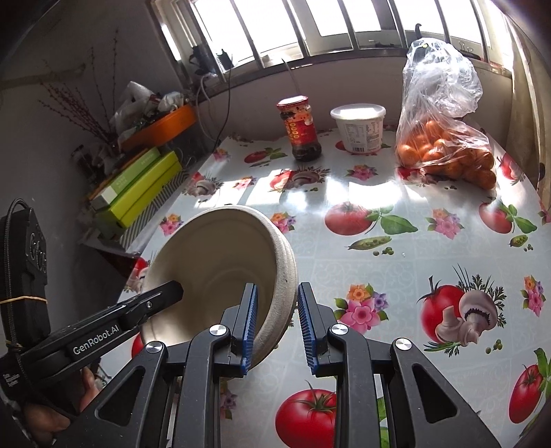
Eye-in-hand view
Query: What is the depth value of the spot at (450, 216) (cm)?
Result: 22.0 centimeters.
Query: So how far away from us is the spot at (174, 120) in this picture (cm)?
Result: 54.1 centimeters.
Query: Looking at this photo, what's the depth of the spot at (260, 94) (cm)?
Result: 53.5 centimeters.
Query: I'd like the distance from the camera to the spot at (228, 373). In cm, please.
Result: 6.6 centimeters.
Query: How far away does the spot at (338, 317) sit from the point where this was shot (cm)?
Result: 19.6 centimeters.
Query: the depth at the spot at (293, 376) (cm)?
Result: 16.8 centimeters.
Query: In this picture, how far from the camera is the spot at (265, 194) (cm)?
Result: 38.9 centimeters.
